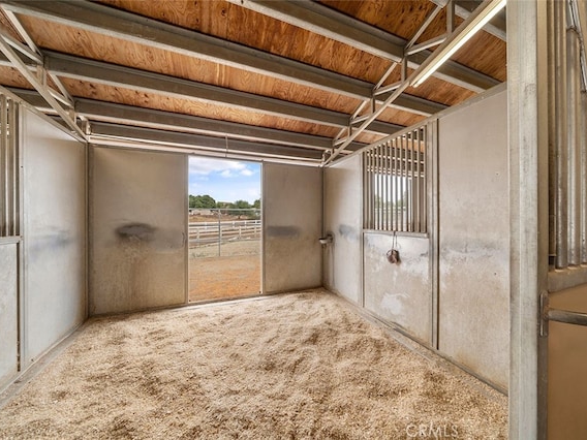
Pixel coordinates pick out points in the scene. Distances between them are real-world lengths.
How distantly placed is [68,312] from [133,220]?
115 cm

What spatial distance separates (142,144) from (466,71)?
4185 mm

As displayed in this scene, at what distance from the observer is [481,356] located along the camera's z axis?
5.44 ft

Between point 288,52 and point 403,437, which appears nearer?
point 403,437

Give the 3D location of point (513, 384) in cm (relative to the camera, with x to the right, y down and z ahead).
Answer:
(69, 52, 70)

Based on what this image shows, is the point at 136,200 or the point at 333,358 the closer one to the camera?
the point at 333,358

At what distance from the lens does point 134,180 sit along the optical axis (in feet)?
10.3

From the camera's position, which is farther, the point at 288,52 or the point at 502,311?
the point at 288,52

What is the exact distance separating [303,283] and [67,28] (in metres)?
3.71

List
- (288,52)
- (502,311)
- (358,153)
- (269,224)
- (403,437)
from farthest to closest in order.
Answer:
(269,224) → (358,153) → (288,52) → (502,311) → (403,437)

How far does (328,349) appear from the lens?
6.92ft

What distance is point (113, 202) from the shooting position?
3059 millimetres

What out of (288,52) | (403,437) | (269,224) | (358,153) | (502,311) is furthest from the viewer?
(269,224)

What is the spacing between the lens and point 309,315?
2.87m

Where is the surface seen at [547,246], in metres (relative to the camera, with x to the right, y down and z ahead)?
(0.76, 0.08, 0.66)

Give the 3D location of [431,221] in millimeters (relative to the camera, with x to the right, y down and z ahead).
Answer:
(1268, 15, 2066)

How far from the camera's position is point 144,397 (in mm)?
1622

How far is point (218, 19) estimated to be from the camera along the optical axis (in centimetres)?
165

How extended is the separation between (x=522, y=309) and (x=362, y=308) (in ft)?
8.29

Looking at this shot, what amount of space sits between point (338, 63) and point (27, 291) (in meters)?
3.19

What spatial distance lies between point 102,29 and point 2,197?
4.58ft

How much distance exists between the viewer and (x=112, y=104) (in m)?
2.72

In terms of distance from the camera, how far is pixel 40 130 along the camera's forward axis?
7.01 ft
